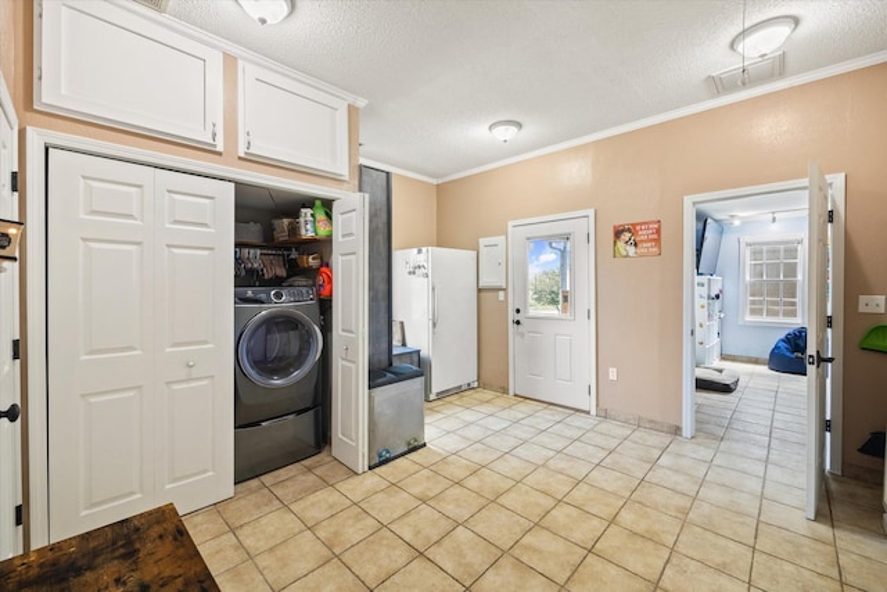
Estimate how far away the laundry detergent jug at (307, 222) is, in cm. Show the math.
Opposite edges: (304, 206), (307, 238)
Real size ~ 24.1 cm
Apparent size = sqrt((307 - 304)**2 + (238 - 206)**2) = 32 px
Focal length ~ 380 px
Distance from the camera = focal length * real size / apparent size = 380 * 24.1 / 32 = 286.2 cm
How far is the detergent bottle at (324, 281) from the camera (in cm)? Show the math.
Opposite edges: (324, 263), (324, 298)
Real size ~ 27.1 cm
Apparent size = 298 - 263 = 35 px
Distance from the camera = focal length * real size / apparent size = 380 * 27.1 / 35 = 294.2 cm
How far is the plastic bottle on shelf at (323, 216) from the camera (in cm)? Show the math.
Opposite edges: (319, 199), (325, 237)
Real size ~ 28.6 cm
Apparent size = sqrt((325 - 319)**2 + (237 - 199)**2) = 38 px
Distance from the camera = focal length * real size / apparent size = 380 * 28.6 / 38 = 286.0 cm
